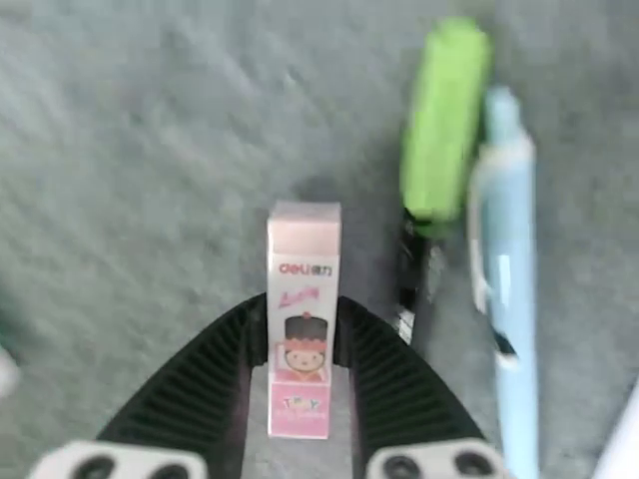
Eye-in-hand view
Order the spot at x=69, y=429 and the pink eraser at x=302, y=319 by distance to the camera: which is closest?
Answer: The pink eraser at x=302, y=319
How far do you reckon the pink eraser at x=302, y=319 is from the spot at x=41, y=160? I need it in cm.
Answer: 8.2 cm
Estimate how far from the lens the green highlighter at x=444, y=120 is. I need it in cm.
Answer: 10.3 cm
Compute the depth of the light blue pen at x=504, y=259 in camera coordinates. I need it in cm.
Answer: 11.8 cm
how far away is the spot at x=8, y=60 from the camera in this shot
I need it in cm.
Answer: 11.0 cm
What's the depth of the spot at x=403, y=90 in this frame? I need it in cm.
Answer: 10.7 cm
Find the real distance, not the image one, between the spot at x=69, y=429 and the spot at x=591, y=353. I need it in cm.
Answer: 18.0 cm
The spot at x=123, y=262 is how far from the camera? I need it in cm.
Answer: 13.3 cm
